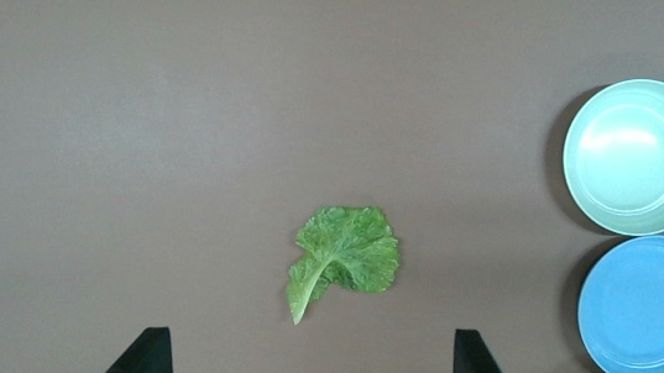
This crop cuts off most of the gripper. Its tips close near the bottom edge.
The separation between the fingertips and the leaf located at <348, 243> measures 17.5 inches.
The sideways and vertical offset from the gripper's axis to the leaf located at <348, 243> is 0.6 inches right and 2.5 inches down.
